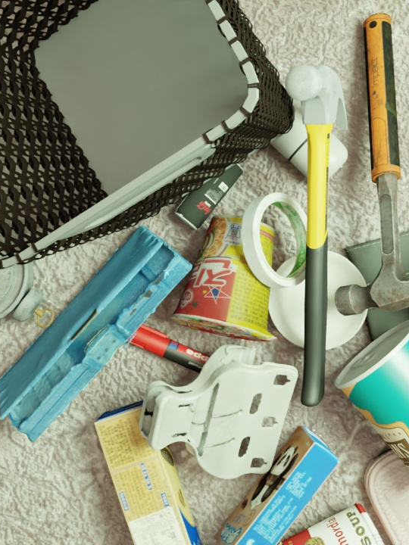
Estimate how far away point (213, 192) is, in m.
0.714
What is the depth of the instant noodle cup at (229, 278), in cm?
70.1
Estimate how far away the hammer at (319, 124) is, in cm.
66.0
